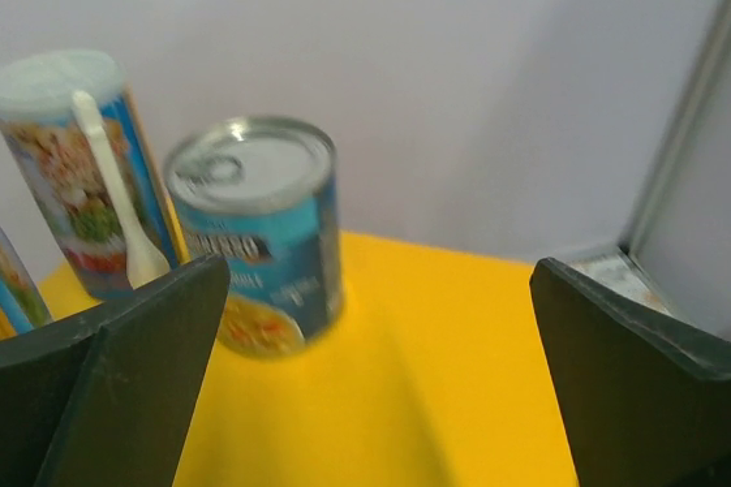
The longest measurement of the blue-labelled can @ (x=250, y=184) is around 13.4 centimeters.
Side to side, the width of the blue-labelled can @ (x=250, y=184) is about 7.5 centimeters.
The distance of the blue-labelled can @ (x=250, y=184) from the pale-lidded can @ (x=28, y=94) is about 11.4 centimeters.
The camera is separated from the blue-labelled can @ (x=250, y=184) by 24.4 centimeters.
